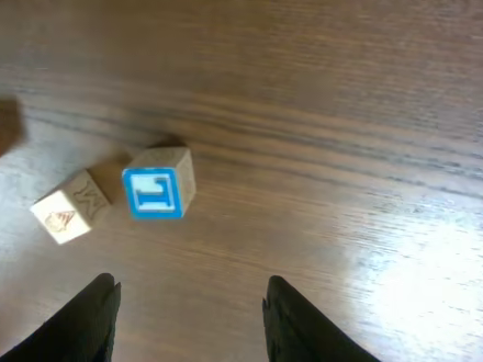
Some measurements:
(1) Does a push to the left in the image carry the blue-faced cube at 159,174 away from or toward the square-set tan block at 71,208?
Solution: toward
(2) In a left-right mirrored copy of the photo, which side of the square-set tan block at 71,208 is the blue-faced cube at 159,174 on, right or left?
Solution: left
